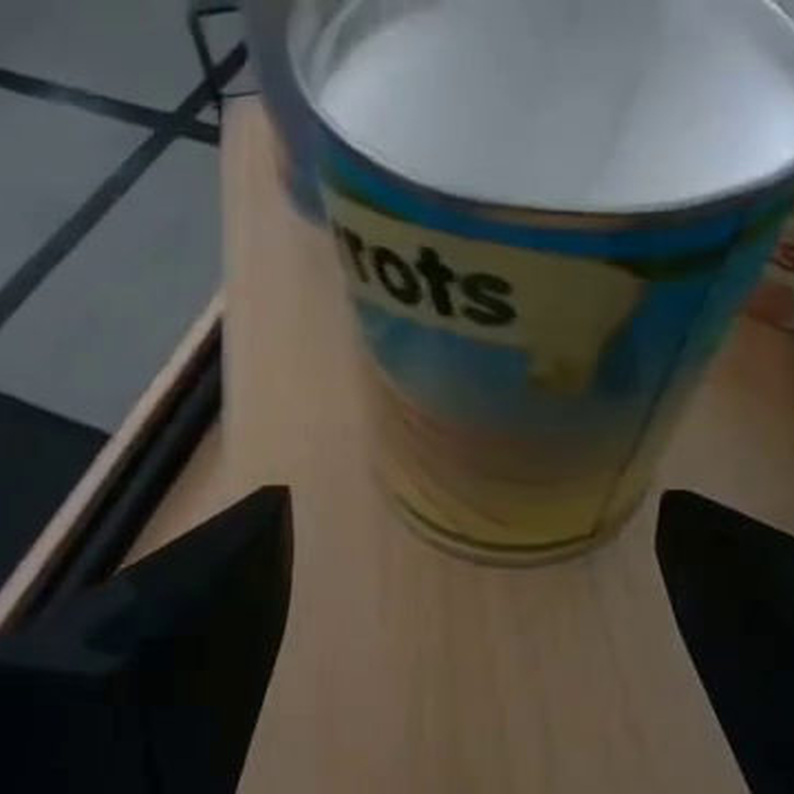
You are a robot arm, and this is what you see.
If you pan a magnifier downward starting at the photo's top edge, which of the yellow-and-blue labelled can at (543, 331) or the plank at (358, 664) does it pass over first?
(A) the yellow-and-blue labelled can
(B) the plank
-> A
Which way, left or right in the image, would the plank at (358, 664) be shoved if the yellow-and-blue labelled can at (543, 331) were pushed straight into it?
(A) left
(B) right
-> A
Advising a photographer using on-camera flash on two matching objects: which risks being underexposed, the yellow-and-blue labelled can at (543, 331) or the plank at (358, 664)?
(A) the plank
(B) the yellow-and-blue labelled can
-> A
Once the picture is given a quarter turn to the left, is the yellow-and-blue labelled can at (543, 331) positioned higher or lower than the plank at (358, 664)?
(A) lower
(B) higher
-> B
